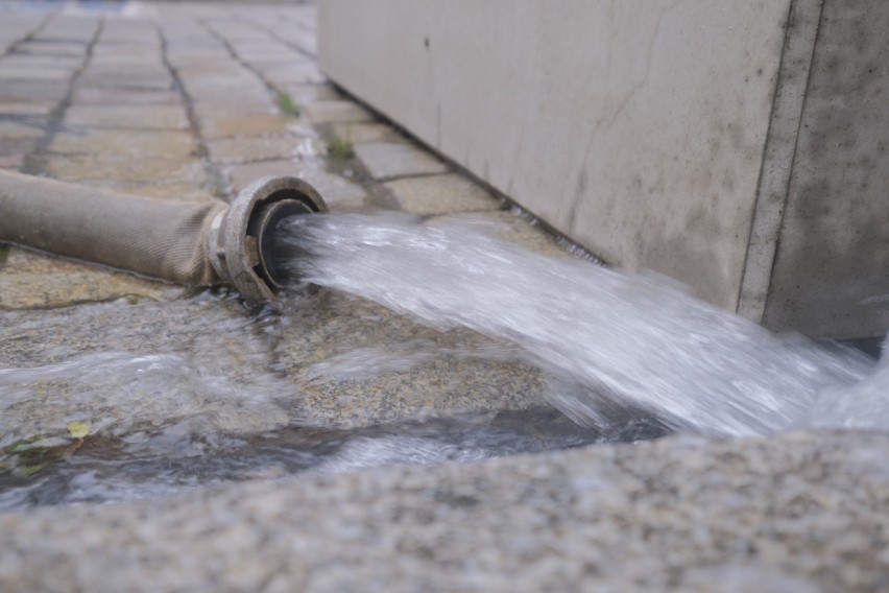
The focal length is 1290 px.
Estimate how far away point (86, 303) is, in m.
1.009
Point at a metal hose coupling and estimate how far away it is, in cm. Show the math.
Location: (257, 233)
Edges: (229, 283), (290, 176)
Span in pixels = sqrt((290 - 229)^2 + (283 - 176)^2) = 123 px
Actual span ≈ 9.6 cm
Distance = focal length * actual span / span in pixels = 1290 * 9.6 / 123 = 100.7 cm
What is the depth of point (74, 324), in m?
0.971
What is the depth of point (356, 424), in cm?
84.7
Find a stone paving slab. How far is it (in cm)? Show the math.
Location: (123, 168)
Edges: (46, 166), (202, 172)
Span in pixels = sqrt((202 - 46)^2 + (172 - 166)^2) = 156 px
Actual span ≈ 16.5 cm
Distance = focal length * actual span / span in pixels = 1290 * 16.5 / 156 = 136.4 cm
